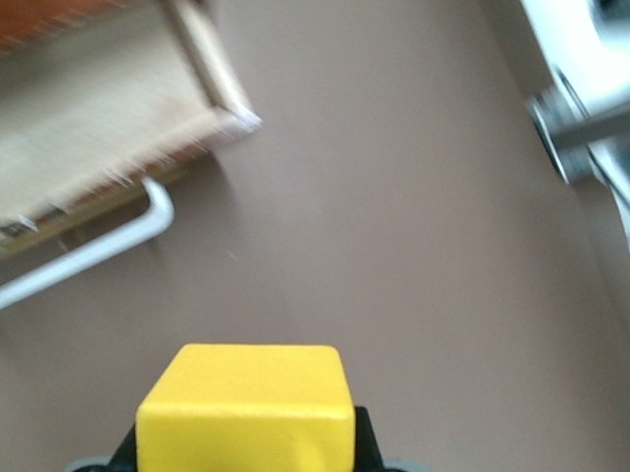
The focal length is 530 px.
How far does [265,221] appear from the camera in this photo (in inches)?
21.31

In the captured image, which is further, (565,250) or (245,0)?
(565,250)

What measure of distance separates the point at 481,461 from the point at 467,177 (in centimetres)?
31.6

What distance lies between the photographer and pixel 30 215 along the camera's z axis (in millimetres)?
334

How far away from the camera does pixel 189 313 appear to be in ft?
1.719

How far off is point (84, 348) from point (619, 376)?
0.597m

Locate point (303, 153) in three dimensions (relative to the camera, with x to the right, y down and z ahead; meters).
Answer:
(-0.013, -0.086, 0.550)

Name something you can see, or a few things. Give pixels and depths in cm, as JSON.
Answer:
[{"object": "handle", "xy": [61, 263], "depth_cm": 36.7}, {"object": "block", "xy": [244, 460], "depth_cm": 11.9}]

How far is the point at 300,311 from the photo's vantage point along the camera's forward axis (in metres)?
0.546

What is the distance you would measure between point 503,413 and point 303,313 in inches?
10.08

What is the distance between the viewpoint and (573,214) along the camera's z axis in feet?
2.005

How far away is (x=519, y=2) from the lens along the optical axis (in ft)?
1.971

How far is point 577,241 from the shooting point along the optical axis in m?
0.611

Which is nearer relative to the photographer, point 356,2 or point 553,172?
point 356,2

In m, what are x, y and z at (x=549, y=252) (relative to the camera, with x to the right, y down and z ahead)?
(0.266, 0.019, 0.604)

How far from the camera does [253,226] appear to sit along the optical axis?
53.9 centimetres

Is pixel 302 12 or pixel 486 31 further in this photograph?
pixel 486 31

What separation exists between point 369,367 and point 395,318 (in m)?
0.059
